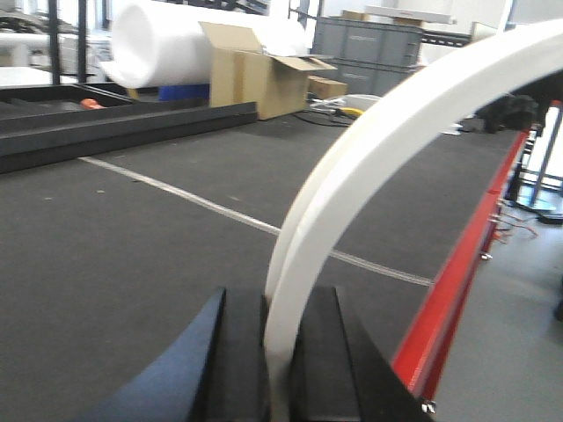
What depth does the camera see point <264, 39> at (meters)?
The camera is 2.146 m from point <264, 39>.
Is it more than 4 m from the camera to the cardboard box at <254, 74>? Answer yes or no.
no
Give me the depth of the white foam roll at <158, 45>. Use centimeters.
I'd estimate 175.9 cm.
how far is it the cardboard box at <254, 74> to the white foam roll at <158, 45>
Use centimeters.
39.4 cm
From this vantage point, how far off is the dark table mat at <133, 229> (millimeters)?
818 mm.
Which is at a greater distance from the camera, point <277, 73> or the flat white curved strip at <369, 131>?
Point <277, 73>, I'd say.
